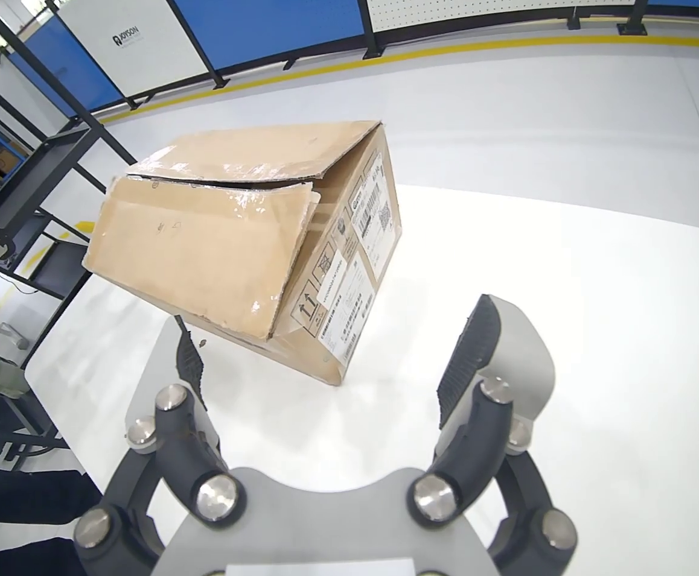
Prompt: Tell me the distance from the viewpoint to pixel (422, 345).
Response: approx. 32.4 cm

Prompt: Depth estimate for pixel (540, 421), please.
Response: approx. 25.8 cm

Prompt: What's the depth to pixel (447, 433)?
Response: approx. 7.7 cm

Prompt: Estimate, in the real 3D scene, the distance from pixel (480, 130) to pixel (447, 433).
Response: approx. 154.6 cm

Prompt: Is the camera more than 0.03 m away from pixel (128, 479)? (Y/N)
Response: Y

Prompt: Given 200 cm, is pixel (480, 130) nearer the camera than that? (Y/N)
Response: Y

